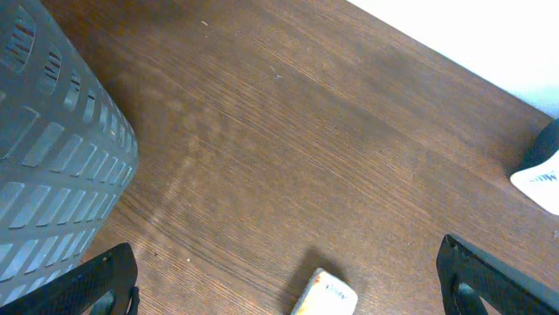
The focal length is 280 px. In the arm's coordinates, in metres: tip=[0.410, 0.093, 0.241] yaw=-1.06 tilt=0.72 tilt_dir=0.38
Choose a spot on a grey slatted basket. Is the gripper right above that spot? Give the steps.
Grey slatted basket: pixel (68, 145)
Where the gripper would land: (254, 238)
Offset right in the picture ≈ -0.126 m
Offset up in the picture ≈ 0.059 m
Picture right, in the arm's axes = (cos(yaw), sin(yaw)) = (cos(-1.06), sin(-1.06)) = (0.489, -0.872)
Picture up, in the arm's axes = (-sin(yaw), cos(yaw)) = (0.872, 0.489)
Move = offset right × picture right + offset up × picture up = -0.126 × (0.489, -0.872) + 0.059 × (0.872, 0.489) = (-0.010, 0.139) m
Target = tip + move = (0.410, 0.093) + (-0.010, 0.139) = (0.400, 0.232) m
Length of the move = √((-0.010)² + 0.139²) = 0.139 m
Lined up (within 0.02 m)? 0.139 ≥ 0.02, so no
